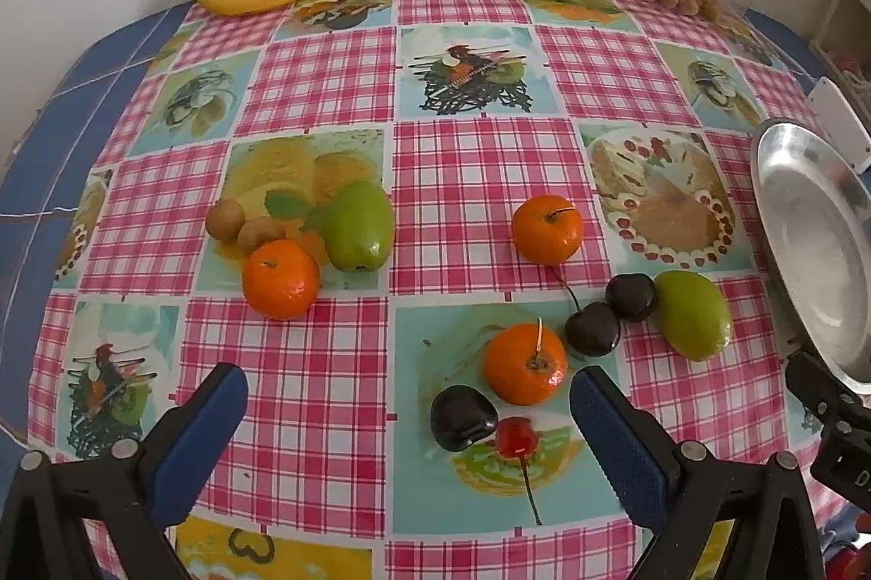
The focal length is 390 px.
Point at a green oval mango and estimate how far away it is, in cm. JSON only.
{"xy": [358, 224], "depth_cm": 18.5}
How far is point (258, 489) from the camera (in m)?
0.16
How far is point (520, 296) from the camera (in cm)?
19.2
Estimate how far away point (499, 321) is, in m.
0.19
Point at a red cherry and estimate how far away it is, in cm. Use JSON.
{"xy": [516, 438], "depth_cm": 16.0}
